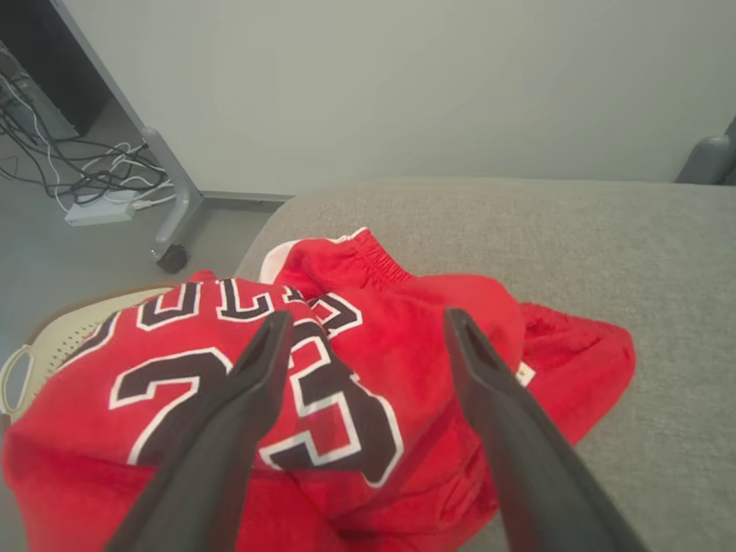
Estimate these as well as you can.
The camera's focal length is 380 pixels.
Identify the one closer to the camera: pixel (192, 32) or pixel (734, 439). pixel (734, 439)
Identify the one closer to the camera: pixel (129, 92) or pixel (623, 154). pixel (623, 154)
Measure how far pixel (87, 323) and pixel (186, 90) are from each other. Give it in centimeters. 47.8
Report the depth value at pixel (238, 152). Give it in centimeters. 73.6
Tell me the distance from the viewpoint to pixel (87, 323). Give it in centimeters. 72.4
